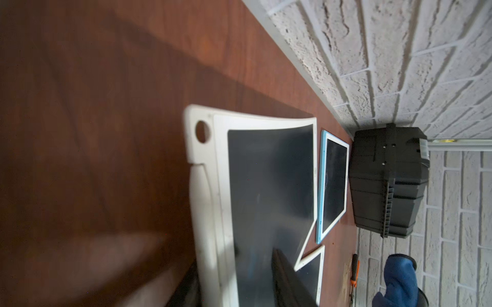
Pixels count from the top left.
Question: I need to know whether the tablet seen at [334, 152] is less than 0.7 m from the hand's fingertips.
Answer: Yes

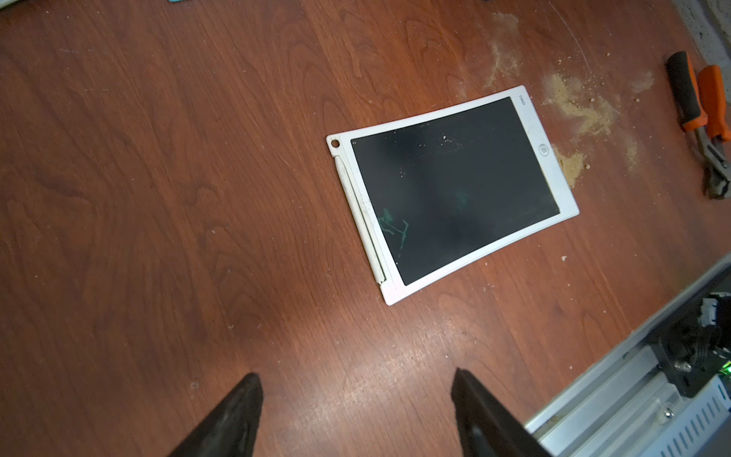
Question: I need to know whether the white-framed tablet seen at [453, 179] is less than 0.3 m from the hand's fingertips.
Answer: Yes

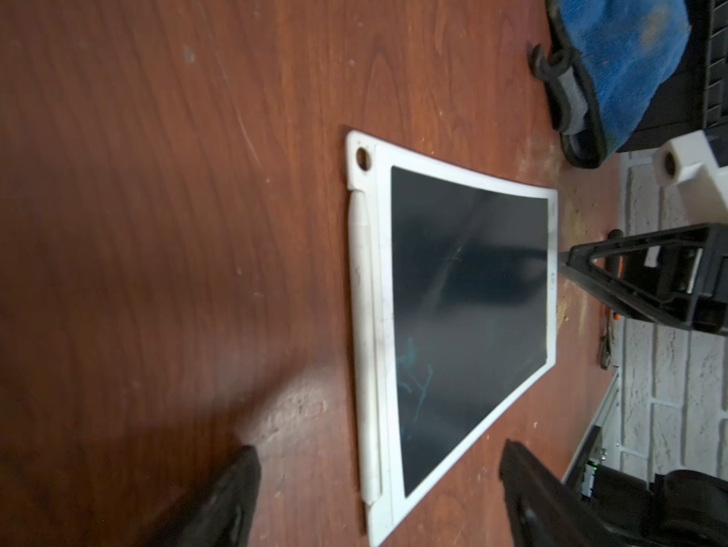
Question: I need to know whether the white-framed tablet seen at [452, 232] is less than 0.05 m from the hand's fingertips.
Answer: No

